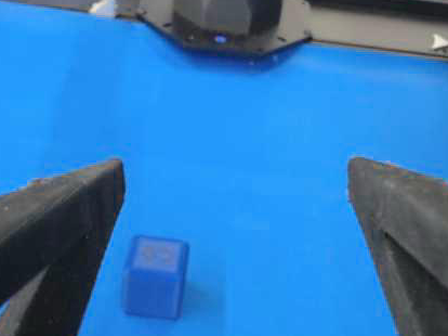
(1) Estimate the blue block's real width, not how big it looks in the image. Measure in m. A rough figure will do.
Solution: 0.04 metres
(2) What's the overall length of the blue block? Measure in m. A rough figure will do.
Solution: 0.05 metres
(3) Please give distance of the black frame rail located at (414,40) from the blue block located at (156,275). Measure in m. A rough figure will do.
Solution: 0.54 metres
(4) Determine whether the blue block or the black frame rail is closer to the camera.
Solution: The blue block
